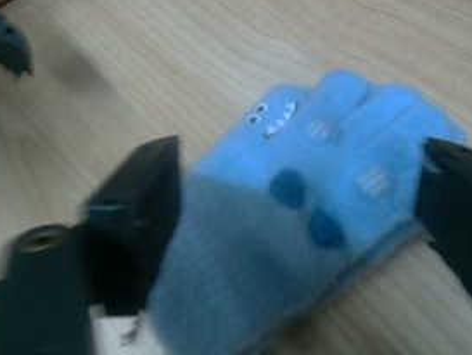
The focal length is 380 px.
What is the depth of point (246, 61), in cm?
19.4
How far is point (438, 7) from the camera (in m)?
0.198
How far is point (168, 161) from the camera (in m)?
0.087
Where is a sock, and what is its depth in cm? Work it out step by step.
Position in the image: (299, 191)
Endpoints: (219, 144), (352, 277)
Apparent size = sqrt((352 - 219)^2 + (277 - 144)^2) = 188 px
True size ≈ 7.0 cm
Depth = focal length * true size / apparent size = 380 * 7.0 / 188 = 14.1 cm
